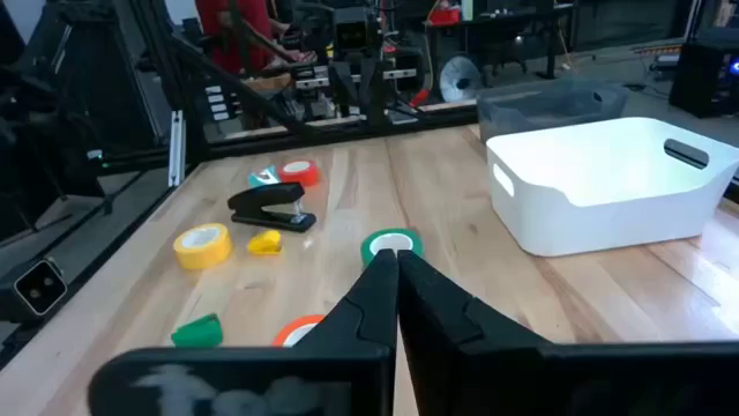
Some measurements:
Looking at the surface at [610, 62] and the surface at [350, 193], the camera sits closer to the surface at [350, 193].
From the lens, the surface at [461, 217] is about 44.7 centimeters away.
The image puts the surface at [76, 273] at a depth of 44.4 centimeters.
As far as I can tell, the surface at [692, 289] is 30.5 centimeters from the camera.
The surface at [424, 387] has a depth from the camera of 7.7 centimeters.
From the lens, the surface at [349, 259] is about 40.5 centimeters away.
